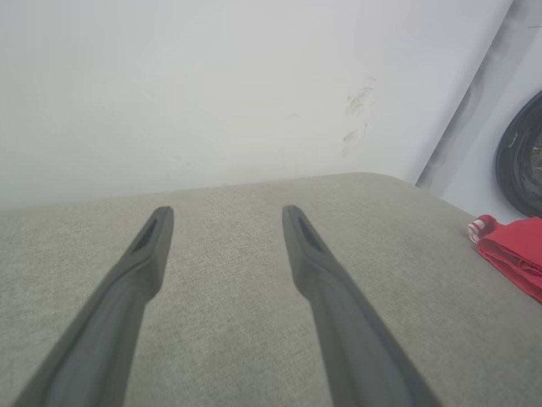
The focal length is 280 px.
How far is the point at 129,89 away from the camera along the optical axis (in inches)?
15.20

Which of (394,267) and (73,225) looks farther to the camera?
(394,267)

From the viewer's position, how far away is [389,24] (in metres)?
0.599

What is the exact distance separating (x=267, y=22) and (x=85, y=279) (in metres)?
0.472

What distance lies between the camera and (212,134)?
1.668ft

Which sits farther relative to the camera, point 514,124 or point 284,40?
point 514,124

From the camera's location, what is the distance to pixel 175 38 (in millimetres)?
389

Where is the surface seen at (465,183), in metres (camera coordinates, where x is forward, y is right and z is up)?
(0.917, 0.601, 0.063)

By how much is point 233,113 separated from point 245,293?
14.86 inches

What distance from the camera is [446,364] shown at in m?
0.217

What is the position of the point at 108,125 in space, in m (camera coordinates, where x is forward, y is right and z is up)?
(0.394, -0.248, 0.120)

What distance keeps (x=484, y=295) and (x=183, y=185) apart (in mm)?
469

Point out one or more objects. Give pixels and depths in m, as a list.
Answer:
- garment [538, 256]: 0.343 m
- white wall [160, 85]: 0.410 m

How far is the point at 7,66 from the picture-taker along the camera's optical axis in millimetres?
290

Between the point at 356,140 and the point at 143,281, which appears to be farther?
the point at 356,140

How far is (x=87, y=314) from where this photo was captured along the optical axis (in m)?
0.058

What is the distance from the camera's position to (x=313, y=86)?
0.583 m

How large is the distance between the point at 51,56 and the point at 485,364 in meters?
0.553
